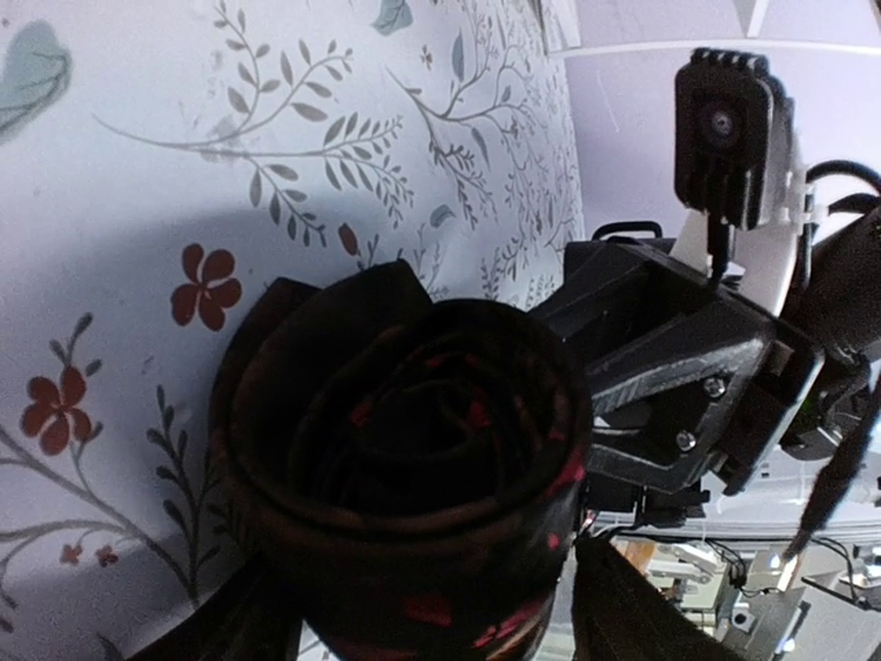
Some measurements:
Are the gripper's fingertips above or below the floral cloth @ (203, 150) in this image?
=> Below.
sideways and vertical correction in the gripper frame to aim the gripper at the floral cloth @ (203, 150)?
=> 44 millimeters left, then 83 millimeters up.
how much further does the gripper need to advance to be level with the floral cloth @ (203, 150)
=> 21 millimeters.
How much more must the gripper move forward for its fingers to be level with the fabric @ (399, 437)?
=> 11 millimeters.
